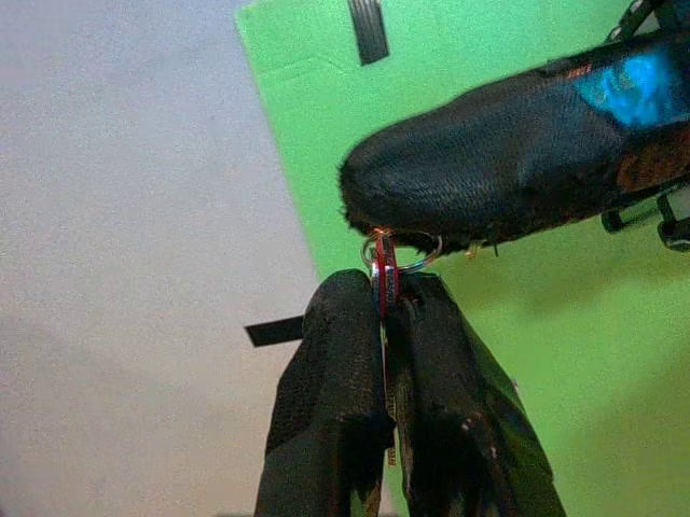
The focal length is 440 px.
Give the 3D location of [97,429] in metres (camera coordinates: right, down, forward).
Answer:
(-0.207, 0.141, 0.360)

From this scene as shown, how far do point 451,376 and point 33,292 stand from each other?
1.223 ft

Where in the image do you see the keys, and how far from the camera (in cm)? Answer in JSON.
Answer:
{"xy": [386, 283], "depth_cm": 8.5}

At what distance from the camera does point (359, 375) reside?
0.207 feet

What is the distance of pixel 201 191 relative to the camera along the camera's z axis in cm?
29.8

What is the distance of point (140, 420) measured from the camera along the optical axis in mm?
353

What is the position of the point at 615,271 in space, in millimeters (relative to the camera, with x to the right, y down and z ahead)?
(161, 8, 265)

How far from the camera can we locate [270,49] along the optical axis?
0.267 meters

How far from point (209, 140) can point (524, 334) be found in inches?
9.47

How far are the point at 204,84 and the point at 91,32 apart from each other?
8.1cm

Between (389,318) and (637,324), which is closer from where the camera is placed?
(389,318)

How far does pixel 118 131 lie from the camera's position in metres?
0.295

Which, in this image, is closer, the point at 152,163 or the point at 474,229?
the point at 474,229

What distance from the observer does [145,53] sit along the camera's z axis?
0.279m

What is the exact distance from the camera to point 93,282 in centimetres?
32.6

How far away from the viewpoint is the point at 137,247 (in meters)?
0.315

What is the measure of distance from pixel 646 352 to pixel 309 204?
23.3 cm

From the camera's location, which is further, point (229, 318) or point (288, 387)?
point (229, 318)
